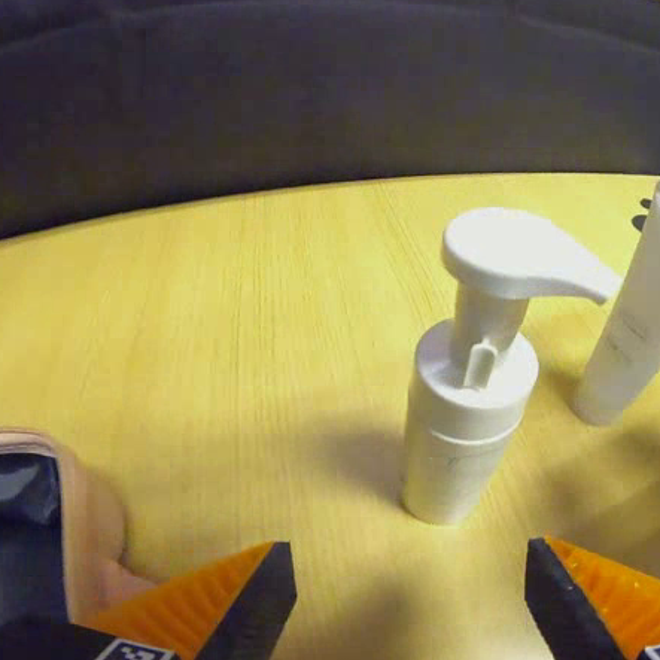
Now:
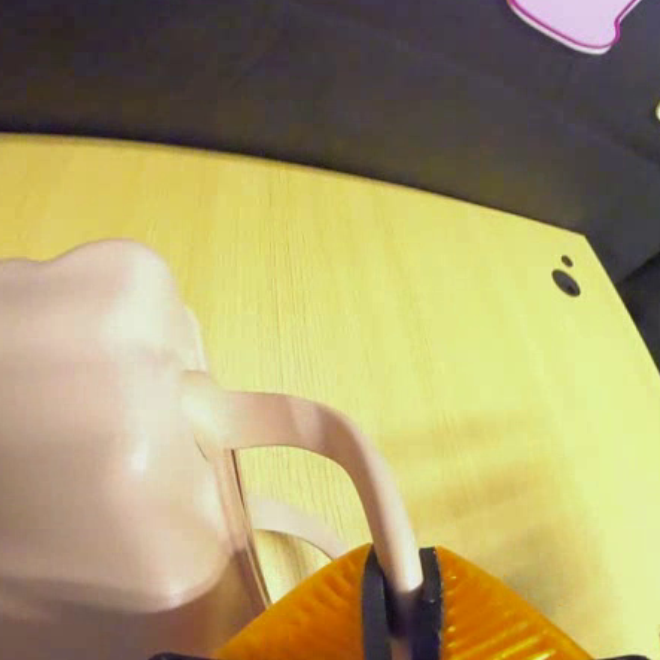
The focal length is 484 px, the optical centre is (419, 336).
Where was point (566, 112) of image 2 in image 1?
[532, 11]
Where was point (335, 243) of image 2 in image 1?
[318, 257]
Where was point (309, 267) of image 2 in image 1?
[278, 291]
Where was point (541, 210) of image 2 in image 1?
[598, 161]
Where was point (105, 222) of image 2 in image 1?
[55, 295]
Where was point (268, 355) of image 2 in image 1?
[210, 407]
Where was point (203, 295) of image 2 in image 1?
[139, 348]
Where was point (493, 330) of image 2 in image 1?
[569, 318]
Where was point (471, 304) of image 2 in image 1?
hidden
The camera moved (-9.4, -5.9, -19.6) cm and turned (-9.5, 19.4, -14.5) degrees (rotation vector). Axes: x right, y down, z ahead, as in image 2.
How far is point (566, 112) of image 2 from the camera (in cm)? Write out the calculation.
Match in image 1: (532, 11)
Lens distortion: too large to triangulate
Depth by eye ~ 50.1 cm
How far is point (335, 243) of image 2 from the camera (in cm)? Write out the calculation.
Match in image 1: (318, 257)
Lens distortion: too large to triangulate
Depth by eye ~ 55.0 cm
